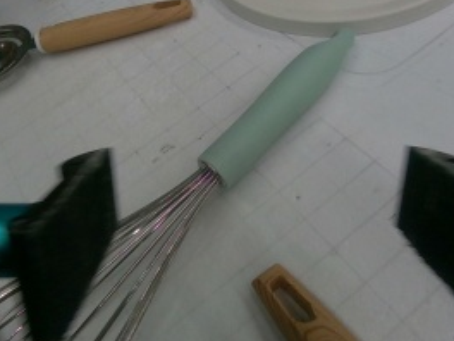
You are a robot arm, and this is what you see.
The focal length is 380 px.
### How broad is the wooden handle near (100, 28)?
2.0 centimeters

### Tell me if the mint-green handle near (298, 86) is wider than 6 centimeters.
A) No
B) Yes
A

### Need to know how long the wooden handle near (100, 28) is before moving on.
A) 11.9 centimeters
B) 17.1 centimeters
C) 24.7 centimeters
A

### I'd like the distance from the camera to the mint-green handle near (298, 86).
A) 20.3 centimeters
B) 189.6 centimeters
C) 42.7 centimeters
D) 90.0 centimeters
A

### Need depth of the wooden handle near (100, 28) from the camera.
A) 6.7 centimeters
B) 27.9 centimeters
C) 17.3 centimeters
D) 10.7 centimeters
B

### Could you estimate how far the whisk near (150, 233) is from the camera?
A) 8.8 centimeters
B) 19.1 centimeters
B

